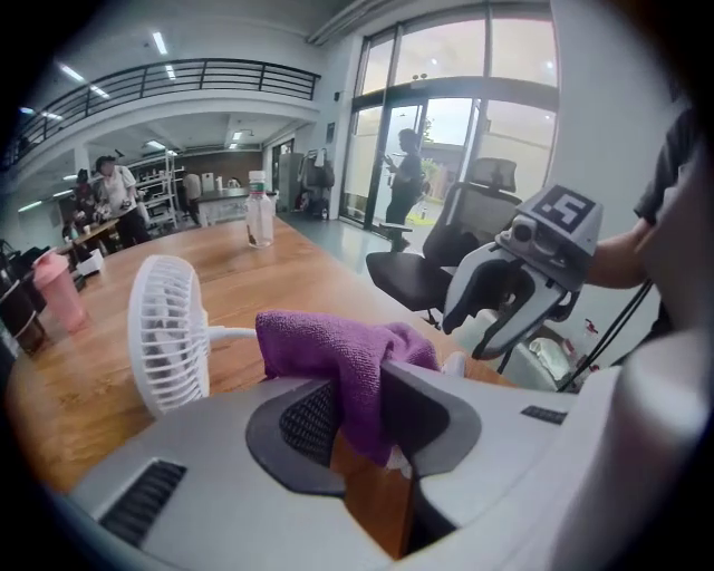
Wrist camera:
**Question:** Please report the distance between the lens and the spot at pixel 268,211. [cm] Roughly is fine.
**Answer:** approx. 40cm

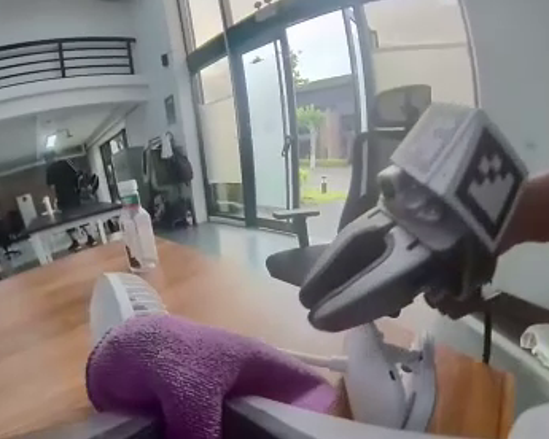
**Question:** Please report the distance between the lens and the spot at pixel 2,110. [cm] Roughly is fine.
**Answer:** approx. 185cm

